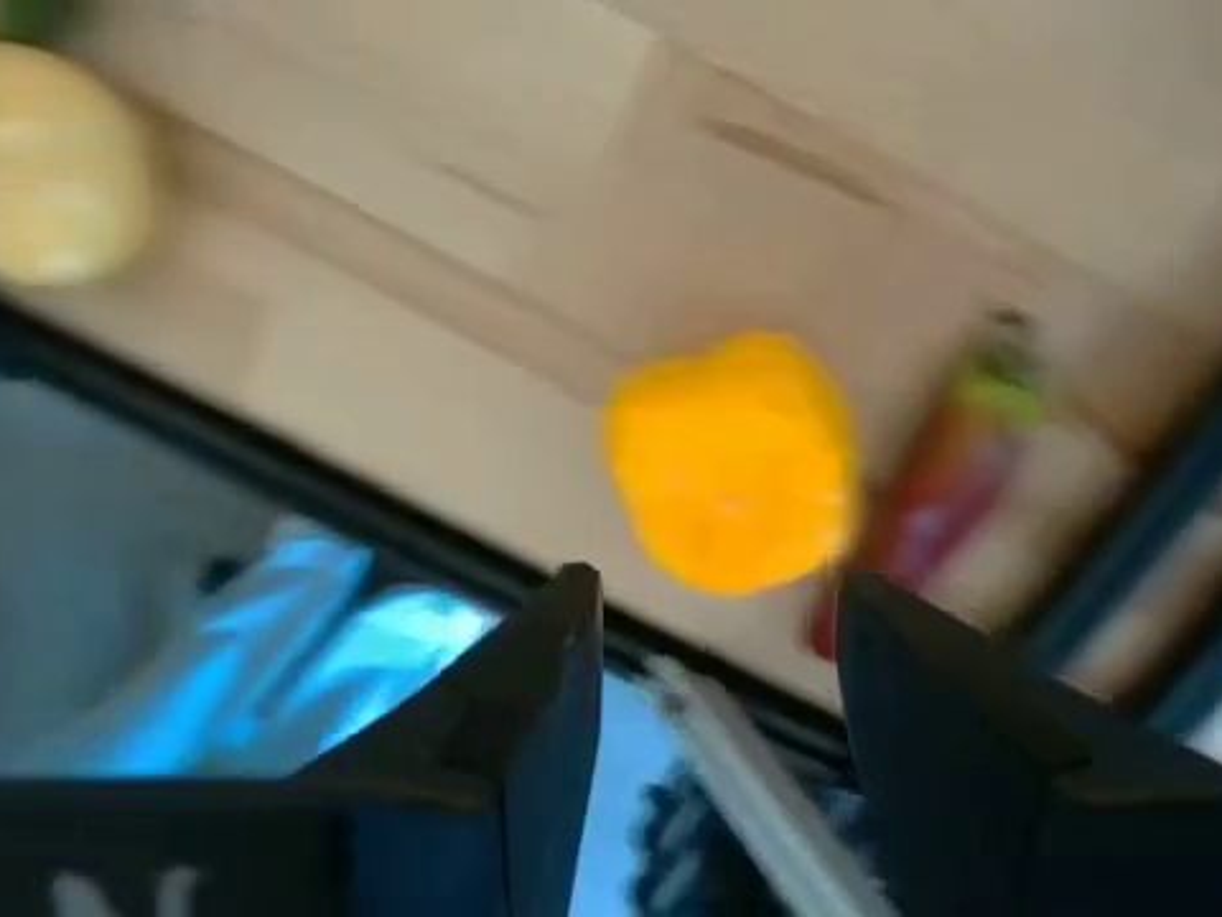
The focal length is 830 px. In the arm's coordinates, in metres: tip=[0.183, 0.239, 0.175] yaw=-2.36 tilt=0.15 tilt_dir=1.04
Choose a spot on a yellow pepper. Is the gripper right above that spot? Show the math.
Yellow pepper: pixel (734, 464)
Spot straight below the gripper: (745, 345)
Gap right in the picture ≈ -0.001 m
Gap up in the picture ≈ -0.026 m
Picture right, in the arm's axes = (cos(yaw), sin(yaw)) = (cos(-2.36), sin(-2.36)) = (-0.710, -0.704)
Picture up, in the arm's axes = (-sin(yaw), cos(yaw)) = (0.704, -0.710)
Move = gap right · picture right + gap up · picture up = -0.001 · (-0.710, -0.704) + (-0.026) · (0.704, -0.710) = (-0.018, 0.019) m
Goal = tip + move = (0.183, 0.239) + (-0.018, 0.019) = (0.165, 0.258) m
Distance to move = √((-0.018)² + 0.019²) = 0.026 m
Lined up (within 0.02 m)? 0.026 ≥ 0.02, so no
